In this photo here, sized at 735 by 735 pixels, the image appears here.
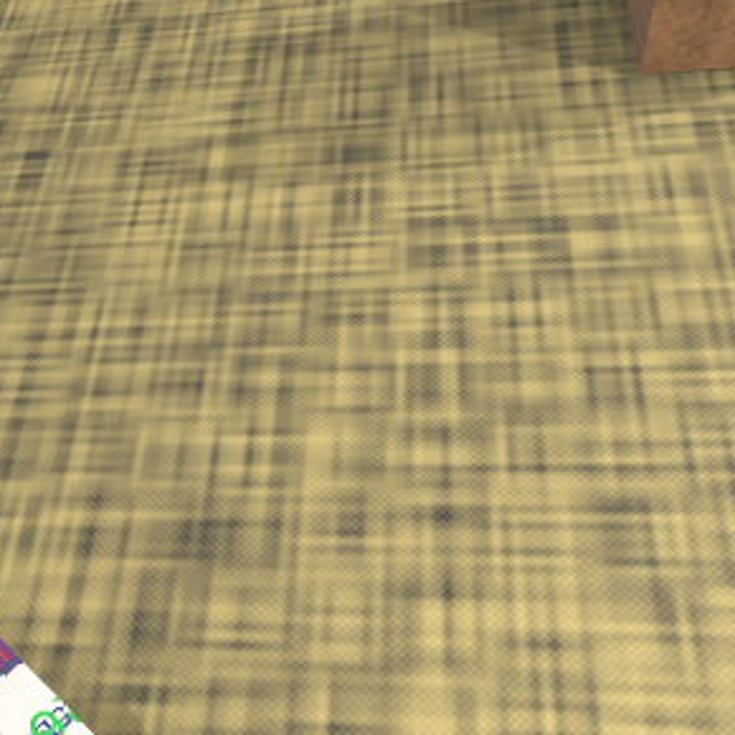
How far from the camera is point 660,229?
194mm

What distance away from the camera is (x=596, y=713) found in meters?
0.14

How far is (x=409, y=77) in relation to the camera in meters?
0.23

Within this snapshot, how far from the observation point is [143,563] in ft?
0.51

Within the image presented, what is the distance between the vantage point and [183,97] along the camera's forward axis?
229 millimetres

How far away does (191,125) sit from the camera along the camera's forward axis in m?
0.22

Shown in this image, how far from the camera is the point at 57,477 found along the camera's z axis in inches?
6.59

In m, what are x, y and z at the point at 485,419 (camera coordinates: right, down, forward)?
(0.020, 0.009, 0.170)

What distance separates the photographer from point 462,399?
173 millimetres

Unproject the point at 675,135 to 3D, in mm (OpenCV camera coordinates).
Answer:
(60, -45, 209)

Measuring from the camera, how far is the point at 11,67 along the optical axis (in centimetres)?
24.2
